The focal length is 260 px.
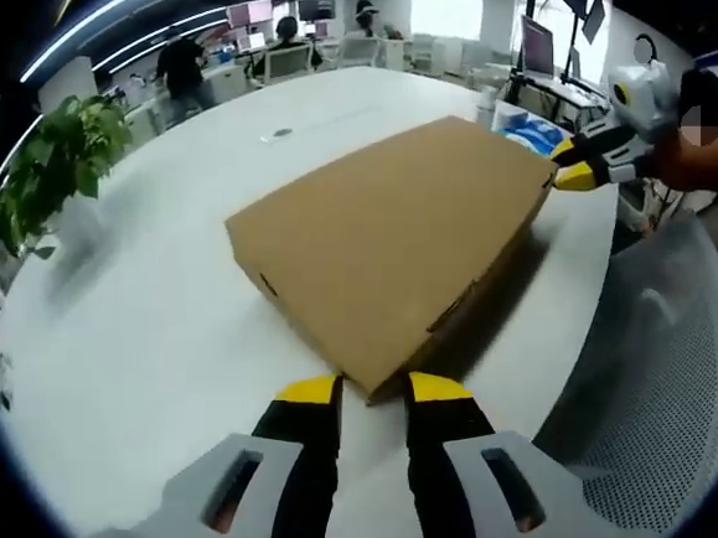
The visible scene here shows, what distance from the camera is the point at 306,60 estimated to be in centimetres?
175.6

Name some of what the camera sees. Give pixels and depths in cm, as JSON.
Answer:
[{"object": "closed brown shoe box", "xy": [396, 243], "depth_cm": 14.7}, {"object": "large white table", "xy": [154, 324], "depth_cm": 22.3}]

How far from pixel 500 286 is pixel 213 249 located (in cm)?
32.4

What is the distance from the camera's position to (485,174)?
7.56 inches

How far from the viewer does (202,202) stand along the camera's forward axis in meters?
0.349

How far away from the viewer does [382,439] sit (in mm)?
161

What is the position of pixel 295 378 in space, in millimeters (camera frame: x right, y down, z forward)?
(-51, 88, 193)

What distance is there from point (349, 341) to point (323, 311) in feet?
0.066

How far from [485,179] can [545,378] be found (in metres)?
0.181

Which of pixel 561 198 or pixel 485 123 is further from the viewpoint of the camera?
pixel 485 123

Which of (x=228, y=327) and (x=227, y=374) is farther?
(x=228, y=327)

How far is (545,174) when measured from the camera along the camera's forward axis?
198 mm

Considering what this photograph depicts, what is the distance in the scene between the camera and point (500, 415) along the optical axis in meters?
0.160

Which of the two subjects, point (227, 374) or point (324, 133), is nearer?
point (227, 374)

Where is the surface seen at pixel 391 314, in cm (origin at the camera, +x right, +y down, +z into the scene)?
(1.5, 2.1, 12.1)

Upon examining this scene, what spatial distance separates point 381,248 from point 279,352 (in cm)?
13.1

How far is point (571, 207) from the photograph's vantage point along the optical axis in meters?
0.305

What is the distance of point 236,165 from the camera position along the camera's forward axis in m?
0.409
